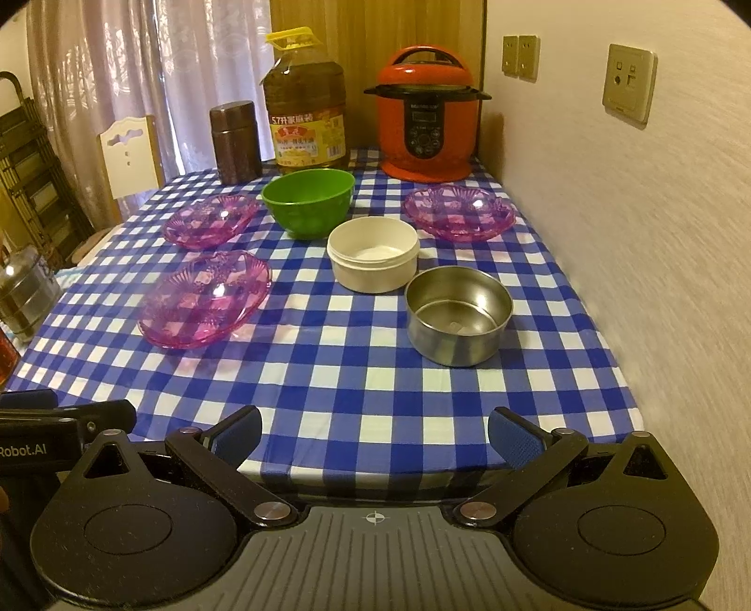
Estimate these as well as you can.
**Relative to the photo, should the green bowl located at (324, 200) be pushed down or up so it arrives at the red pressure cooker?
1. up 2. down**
1

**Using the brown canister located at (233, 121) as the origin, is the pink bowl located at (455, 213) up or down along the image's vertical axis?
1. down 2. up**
1

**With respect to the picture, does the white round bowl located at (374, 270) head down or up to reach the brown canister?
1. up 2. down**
1

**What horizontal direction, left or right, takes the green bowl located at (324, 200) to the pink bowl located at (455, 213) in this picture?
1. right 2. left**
1

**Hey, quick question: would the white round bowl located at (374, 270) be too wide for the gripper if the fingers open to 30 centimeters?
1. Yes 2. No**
2

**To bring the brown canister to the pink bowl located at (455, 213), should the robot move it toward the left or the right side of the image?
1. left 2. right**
2

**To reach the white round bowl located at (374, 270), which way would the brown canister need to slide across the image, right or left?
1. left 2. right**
2

